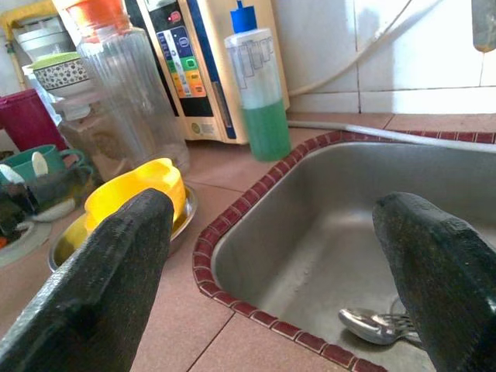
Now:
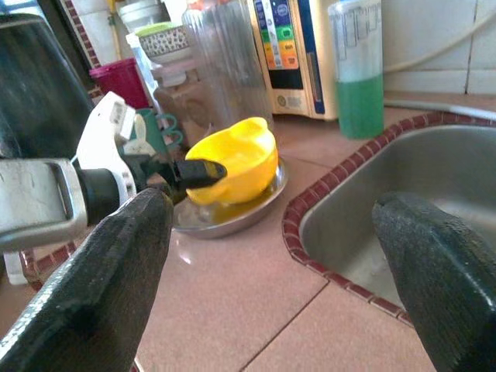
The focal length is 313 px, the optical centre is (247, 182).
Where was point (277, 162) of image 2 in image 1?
[185, 195]
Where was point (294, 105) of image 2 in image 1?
[207, 131]
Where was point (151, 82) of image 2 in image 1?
[55, 115]
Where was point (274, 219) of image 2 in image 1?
[184, 253]
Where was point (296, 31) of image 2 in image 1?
[199, 61]
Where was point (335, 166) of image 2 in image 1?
[246, 190]
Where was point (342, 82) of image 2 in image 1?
[247, 109]
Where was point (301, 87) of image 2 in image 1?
[212, 114]
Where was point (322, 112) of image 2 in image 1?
[234, 137]
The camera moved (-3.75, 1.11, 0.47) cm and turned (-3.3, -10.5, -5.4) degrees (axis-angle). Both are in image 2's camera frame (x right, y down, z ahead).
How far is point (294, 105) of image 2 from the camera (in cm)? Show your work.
In image 1: (207, 131)
Lens distortion: small
Corrected for the turn = (207, 131) rotated by (3.3, 10.5, 5.4) degrees = (270, 112)
Disparity in x = 270 - 294 = -24 px
Pixels from centre = 270 - 247 = 23 px
Depth = (focal length * move right - pixels from centre * move ahead) / disparity = (313 * (-3.75) - 23 * 0.47) / (-24) = (-1173.75 - 10.81) / (-24) = -1184.56 / (-24) = 49.4 cm
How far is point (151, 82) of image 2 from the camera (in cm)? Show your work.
In image 1: (55, 115)
Lens distortion: small
Corrected for the turn = (55, 115) rotated by (3.3, 10.5, 5.4) degrees = (132, 88)
Disparity in x = 132 - 151 = -19 px
Pixels from centre = 132 - 247 = -115 px
Depth = (focal length * move right - pixels from centre * move ahead) / disparity = (313 * (-3.75) - (-115) * 0.47) / (-19) = (-1173.75 - (-54.05)) / (-19) = -1119.7 / (-19) = 58.9 cm
